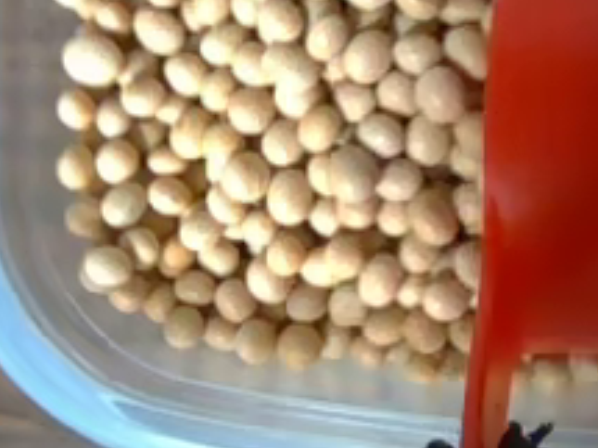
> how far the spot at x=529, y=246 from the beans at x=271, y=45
About 2 in, straight-line.
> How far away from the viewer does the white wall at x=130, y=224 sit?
I can't spot any white wall.
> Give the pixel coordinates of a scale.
No scale in view, so I can't say.
